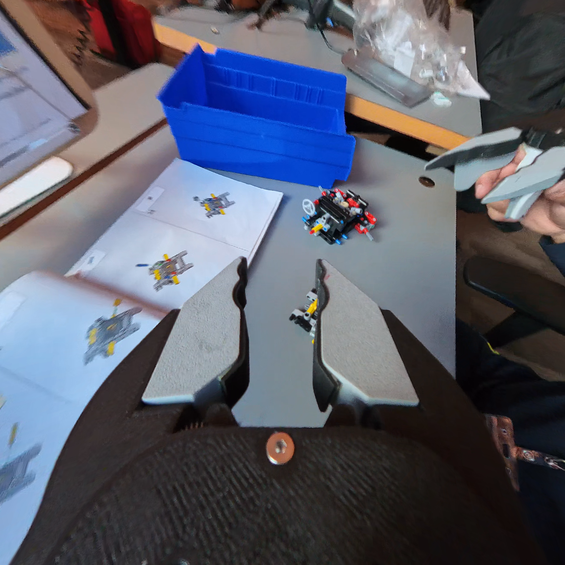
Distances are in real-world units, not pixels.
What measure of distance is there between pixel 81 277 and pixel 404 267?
0.434m

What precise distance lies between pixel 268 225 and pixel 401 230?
0.751 feet

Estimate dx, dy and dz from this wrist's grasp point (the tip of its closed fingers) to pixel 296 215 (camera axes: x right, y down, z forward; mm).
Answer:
(23, -95, 236)

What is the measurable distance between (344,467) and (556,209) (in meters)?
0.379

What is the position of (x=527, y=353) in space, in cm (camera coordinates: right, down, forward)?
(113.1, 32.8, 109.4)

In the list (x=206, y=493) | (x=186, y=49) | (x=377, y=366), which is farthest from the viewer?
(x=186, y=49)

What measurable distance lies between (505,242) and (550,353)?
692 mm

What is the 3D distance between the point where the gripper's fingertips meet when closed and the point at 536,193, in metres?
0.273

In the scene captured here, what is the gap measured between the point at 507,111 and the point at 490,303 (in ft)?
2.868

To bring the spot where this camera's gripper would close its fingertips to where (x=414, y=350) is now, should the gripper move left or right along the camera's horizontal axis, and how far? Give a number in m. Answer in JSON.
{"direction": "right", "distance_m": 0.043}

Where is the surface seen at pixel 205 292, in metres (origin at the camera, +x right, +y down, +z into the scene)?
(-0.033, 0.004, 0.102)

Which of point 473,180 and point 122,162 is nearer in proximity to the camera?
point 473,180

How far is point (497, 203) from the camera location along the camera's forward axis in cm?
29.4

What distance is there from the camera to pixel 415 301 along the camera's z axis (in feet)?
1.111

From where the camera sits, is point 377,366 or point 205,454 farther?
point 377,366

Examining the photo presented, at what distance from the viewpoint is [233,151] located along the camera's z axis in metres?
0.381

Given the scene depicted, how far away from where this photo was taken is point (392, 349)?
0.250ft

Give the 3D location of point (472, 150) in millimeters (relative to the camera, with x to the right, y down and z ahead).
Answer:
(211, -147, 263)

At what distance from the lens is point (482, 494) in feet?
0.153

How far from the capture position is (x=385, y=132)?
1.793 feet

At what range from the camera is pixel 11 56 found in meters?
0.265

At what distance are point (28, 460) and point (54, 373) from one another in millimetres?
67

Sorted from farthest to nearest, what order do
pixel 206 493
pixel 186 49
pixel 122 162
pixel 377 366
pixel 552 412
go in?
pixel 186 49 → pixel 122 162 → pixel 552 412 → pixel 377 366 → pixel 206 493

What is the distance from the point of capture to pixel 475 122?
50.7cm

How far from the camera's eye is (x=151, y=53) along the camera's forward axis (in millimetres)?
1836

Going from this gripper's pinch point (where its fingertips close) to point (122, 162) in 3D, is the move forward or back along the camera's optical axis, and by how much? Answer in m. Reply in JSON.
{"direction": "forward", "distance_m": 0.238}

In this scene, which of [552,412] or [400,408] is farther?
[552,412]
